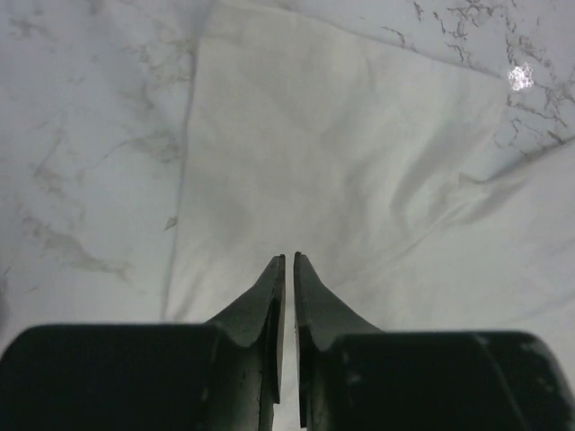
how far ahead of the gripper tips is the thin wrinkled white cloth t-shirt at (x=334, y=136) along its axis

3.2 in

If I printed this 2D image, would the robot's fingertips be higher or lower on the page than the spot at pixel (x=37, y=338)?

higher

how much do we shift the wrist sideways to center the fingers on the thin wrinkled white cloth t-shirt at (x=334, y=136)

1.0 in to the right

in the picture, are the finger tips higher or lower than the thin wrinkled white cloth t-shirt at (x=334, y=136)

lower

